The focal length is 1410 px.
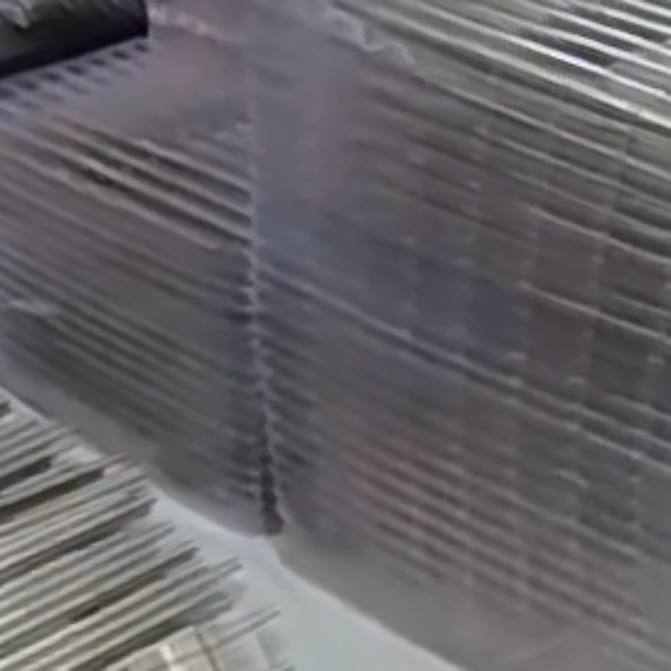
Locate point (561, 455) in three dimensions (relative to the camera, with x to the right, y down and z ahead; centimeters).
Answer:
(8.7, 4.6, 54.1)

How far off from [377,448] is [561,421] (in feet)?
0.399

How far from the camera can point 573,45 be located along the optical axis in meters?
0.514

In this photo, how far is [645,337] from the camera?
0.491m

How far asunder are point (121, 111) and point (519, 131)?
0.406 meters

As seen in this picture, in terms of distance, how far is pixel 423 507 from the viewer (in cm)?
62.6

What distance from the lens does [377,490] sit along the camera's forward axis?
25.48 inches

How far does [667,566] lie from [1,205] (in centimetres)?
46.5

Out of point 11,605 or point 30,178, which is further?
point 30,178

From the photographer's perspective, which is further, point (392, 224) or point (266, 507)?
point (266, 507)

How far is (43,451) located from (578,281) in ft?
1.167

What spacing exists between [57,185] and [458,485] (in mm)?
313

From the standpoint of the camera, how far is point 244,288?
0.663 metres

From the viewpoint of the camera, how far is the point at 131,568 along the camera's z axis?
668 mm

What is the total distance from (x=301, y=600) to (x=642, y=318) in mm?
265

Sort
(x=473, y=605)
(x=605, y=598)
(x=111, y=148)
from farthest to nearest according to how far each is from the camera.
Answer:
1. (x=111, y=148)
2. (x=473, y=605)
3. (x=605, y=598)

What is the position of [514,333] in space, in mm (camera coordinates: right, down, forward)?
(69, -1, 542)

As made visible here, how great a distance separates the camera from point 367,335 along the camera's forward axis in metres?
0.611

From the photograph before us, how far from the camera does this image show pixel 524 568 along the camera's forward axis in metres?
0.587

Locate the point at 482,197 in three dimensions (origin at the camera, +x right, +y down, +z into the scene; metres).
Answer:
(0.055, -0.052, 0.527)

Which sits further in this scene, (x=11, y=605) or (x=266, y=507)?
(x=266, y=507)

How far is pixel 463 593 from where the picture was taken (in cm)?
62.3

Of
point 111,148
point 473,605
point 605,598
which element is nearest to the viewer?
point 605,598
